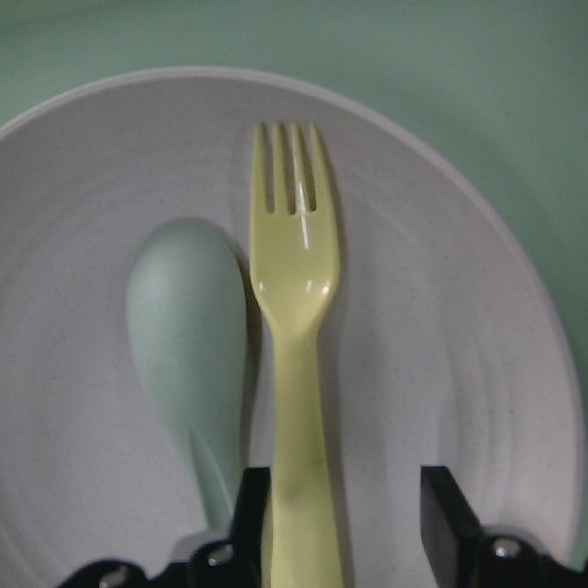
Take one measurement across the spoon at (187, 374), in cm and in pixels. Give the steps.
Real span: about 2.9 cm
Edges: (139, 374), (243, 374)
Span in the image = 243 - 139 = 104 px
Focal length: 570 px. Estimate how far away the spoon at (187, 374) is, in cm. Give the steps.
Depth = focal length * real span / span in the image = 570 * 2.9 / 104 = 15.9 cm
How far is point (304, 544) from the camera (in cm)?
16.2
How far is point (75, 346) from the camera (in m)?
0.18
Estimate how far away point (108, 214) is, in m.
0.17
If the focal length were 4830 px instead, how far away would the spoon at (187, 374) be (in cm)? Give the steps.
Depth = focal length * real span / span in the image = 4830 * 2.9 / 104 = 134.7 cm
